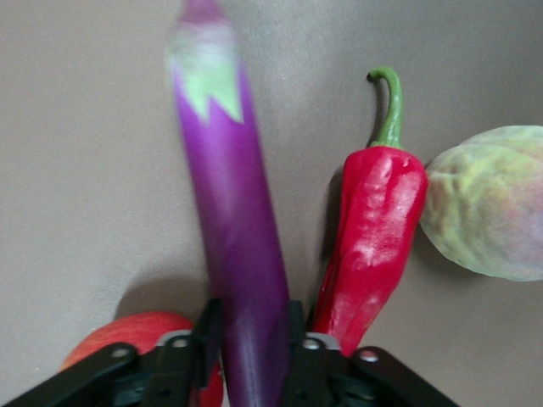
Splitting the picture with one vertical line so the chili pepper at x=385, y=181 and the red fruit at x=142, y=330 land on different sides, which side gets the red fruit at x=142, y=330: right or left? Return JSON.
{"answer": "left"}
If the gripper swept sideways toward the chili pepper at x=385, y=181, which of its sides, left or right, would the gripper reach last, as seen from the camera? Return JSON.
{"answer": "right"}
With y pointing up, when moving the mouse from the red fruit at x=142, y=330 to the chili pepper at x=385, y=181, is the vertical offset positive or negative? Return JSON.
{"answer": "positive"}
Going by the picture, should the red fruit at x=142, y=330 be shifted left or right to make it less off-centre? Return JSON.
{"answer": "right"}
